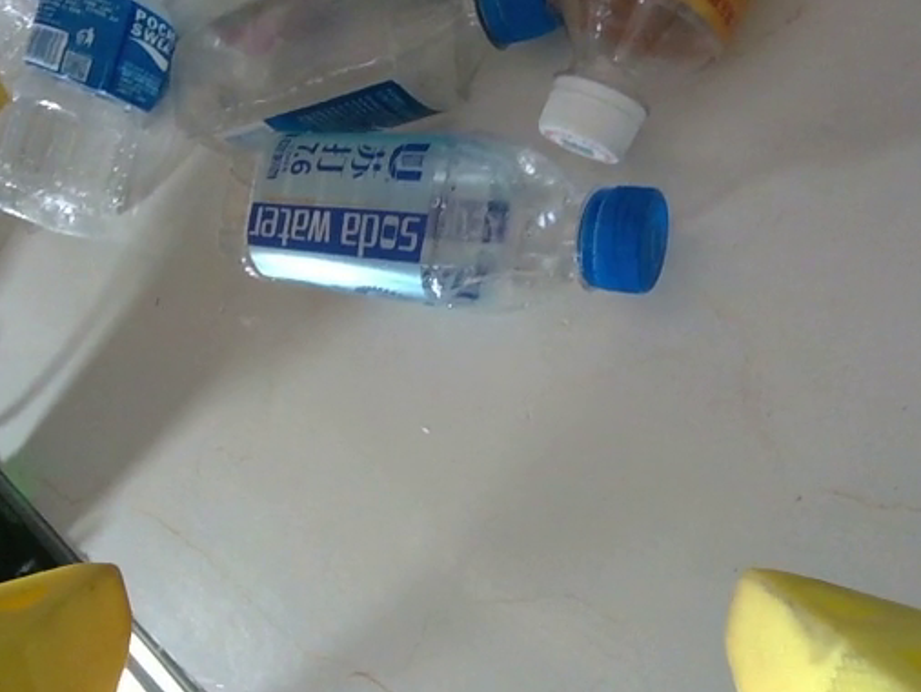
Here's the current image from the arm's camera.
Which side edge of the image, right or left, would the blue cap near (627, 219) reach if pushed sideways along the longest route out? Format: JSON
Answer:
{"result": "left"}
Where should a robot be, left or right of the blue cap near (627, 219), to pull it away from the side edge of the picture it's nearest? Format: JSON
Answer:
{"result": "left"}
